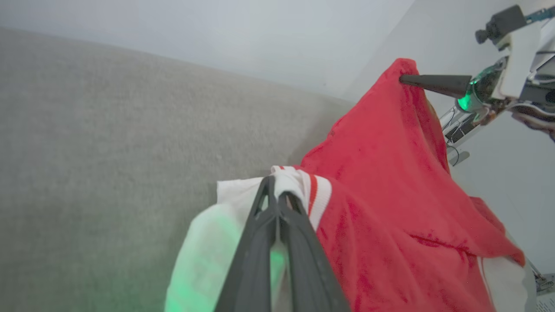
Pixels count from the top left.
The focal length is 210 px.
Operator: Which is the more faraway one, the spot at pixel x=56, y=273 or the spot at pixel x=112, y=225?
Robot: The spot at pixel x=112, y=225, it's more distant.
Operator: The spot at pixel x=86, y=273 — depth?
Robot: I'd estimate 11.3 cm.
Operator: Between the spot at pixel x=132, y=234 and the spot at pixel x=101, y=291, which is at greater depth?
Robot: The spot at pixel x=132, y=234, it's more distant.
Operator: How far away does the spot at pixel x=170, y=254 sit from the point where this was shot?
Robot: Somewhere near 13.8 cm.
Operator: how far is the spot at pixel x=39, y=140 from the spot at pixel x=132, y=234 in real life
Robot: My estimate is 10.7 cm.
Operator: Checking: how far is the spot at pixel x=39, y=140 from my camera right now?
Robot: It's 15.1 cm away.
